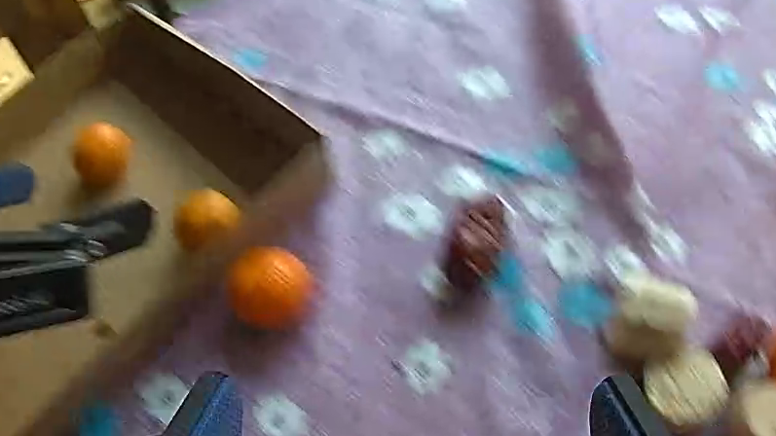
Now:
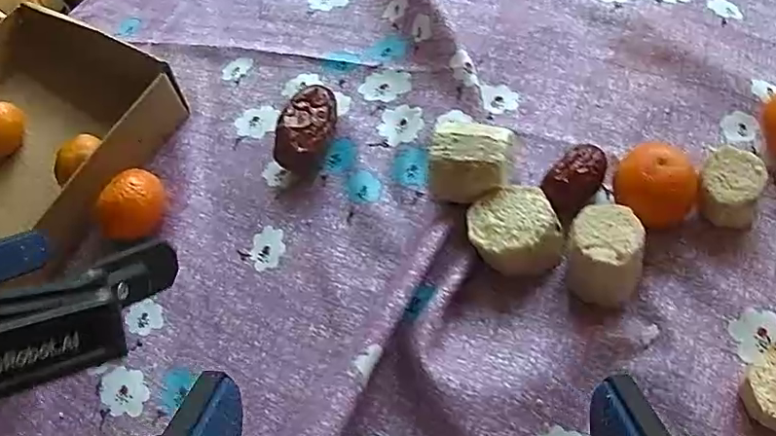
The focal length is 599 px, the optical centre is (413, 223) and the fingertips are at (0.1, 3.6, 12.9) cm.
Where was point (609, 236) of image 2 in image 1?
[775, 419]
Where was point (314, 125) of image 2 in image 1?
[492, 246]
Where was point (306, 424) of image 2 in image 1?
out of view
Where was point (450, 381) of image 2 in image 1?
out of view
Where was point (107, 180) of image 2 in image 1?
[240, 253]
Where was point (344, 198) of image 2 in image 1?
[509, 323]
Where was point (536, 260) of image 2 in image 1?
[701, 428]
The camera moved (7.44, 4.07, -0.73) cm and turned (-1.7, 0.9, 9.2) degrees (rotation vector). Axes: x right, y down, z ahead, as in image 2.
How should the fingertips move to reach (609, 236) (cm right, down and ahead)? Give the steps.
Same point in image 1: (775, 419)
Lens distortion: too large to triangulate
Depth ≈ 19.7 cm
Right of the camera ≈ 6.7 cm
Down from the camera ≈ 0.4 cm
From the fingertips = (right, down, depth) - fingertips = (6.7, 0.4, 19.7) - (0.1, 3.6, 12.9) = (6.6, -3.2, 6.8) cm
Between the fingers? no
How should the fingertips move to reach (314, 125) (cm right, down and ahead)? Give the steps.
Same point in image 1: (492, 246)
Lens distortion: small
With the camera's turn undone = (492, 246) rotated by (1.7, -0.9, -9.2) degrees = (484, 216)
Disparity in x = 484 - 314 = 170 px
Pixels from centre = 484 - 413 = 71 px
Depth = (focal length · move right - pixels from centre · move ahead) / disparity = (599 · 7.44 - 71 · (-0.73)) / 170 = (4456.56 - (-51.83)) / 170 = 4508.39 / 170 = 26.5 cm
Right of the camera = (x - centre x) · depth / focal length = (314 - 413) · 26.5 / 599 = -4.4 cm
Down from the camera = (y - centre y) · depth / focal length = (125 - 223) · 26.5 / 599 = -4.3 cm
From the fingertips = (right, down, depth) - fingertips = (-4.4, -4.3, 26.5) - (0.1, 3.6, 12.9) = (-4.5, -7.9, 13.6) cm
Between the fingers? no
